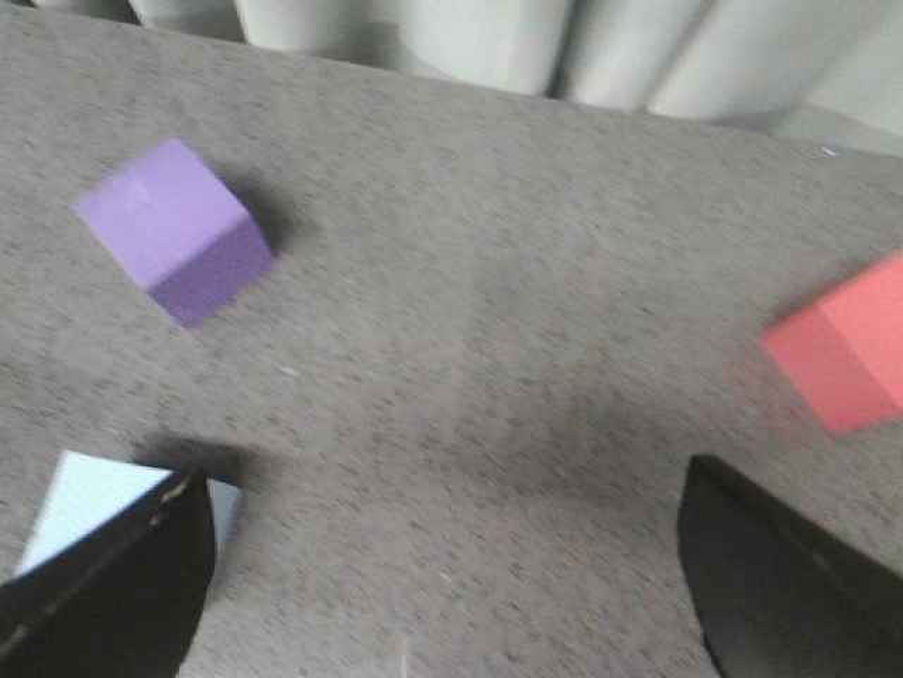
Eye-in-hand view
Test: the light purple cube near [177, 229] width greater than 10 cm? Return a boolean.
false
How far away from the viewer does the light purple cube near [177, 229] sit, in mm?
327 mm
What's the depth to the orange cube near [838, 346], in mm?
326 mm
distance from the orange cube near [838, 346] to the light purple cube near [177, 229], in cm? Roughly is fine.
31 cm
